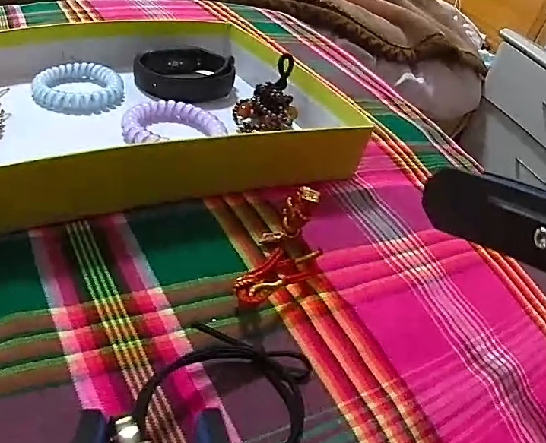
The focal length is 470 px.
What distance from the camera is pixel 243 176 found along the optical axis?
0.682ft

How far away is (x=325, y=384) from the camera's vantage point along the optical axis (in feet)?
0.491

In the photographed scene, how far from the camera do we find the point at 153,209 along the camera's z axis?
0.621 ft

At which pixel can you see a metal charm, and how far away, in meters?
(129, 435), 0.104 meters

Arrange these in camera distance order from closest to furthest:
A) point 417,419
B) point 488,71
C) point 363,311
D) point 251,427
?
point 251,427 → point 417,419 → point 363,311 → point 488,71

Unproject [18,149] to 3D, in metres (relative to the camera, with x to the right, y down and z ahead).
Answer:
(-0.114, -0.037, 0.192)

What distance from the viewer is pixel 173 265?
0.169 meters

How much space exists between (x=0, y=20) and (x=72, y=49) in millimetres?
139

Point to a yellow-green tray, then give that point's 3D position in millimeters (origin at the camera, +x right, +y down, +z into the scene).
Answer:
(72, 205), at (-74, -7, 164)

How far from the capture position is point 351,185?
0.254 metres

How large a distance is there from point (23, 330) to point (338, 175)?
17.6 centimetres

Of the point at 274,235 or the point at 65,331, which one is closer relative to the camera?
the point at 65,331

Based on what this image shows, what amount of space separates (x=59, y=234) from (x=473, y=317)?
185 millimetres

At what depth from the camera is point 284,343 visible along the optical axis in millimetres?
158

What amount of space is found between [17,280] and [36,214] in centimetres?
2.7

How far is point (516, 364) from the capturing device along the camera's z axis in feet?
0.623

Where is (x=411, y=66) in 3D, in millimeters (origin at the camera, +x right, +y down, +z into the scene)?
(268, -288, 812)

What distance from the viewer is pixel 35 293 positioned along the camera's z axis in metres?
0.140

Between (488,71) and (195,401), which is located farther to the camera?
(488,71)
